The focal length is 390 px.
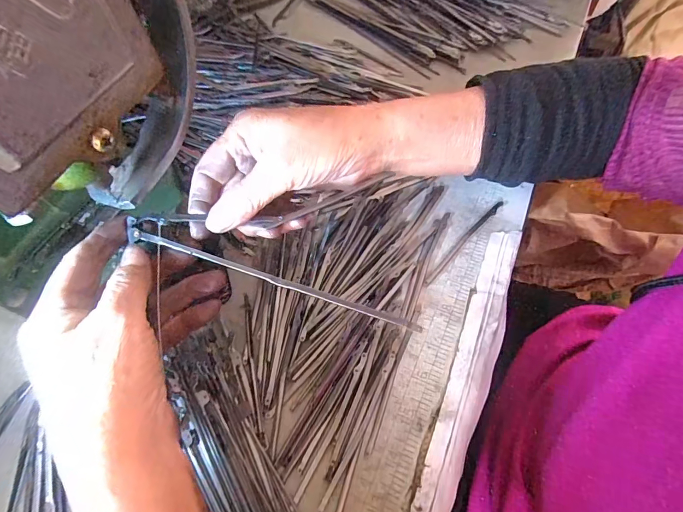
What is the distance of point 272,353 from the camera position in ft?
0.84

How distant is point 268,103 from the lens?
1.187 feet

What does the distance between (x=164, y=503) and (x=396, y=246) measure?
0.673 feet

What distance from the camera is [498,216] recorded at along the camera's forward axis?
305mm

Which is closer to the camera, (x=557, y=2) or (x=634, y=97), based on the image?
(x=634, y=97)

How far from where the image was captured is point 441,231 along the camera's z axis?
29.8 cm

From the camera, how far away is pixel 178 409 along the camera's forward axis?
0.795 feet

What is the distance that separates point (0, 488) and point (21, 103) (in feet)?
0.78

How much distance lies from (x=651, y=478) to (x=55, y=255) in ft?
1.23

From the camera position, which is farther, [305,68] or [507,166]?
[305,68]

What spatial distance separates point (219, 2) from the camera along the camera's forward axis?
43.8 cm

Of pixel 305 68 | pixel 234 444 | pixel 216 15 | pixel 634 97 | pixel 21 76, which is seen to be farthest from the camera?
pixel 216 15

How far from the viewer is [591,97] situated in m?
0.26

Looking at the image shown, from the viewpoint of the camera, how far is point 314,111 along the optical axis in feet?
0.74

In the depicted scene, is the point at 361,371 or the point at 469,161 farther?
the point at 469,161

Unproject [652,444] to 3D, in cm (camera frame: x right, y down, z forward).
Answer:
(15.1, 9.2, 18.9)

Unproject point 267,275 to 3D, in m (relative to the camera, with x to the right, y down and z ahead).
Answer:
(-0.045, 0.012, 0.233)

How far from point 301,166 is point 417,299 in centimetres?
12.3

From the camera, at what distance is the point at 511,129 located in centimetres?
26.7

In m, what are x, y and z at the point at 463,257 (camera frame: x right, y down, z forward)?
(0.091, 0.001, 0.288)

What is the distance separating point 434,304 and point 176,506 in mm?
188

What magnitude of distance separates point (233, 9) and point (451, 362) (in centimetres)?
44.1

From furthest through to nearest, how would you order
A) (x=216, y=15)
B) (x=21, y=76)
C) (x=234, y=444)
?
(x=216, y=15), (x=234, y=444), (x=21, y=76)
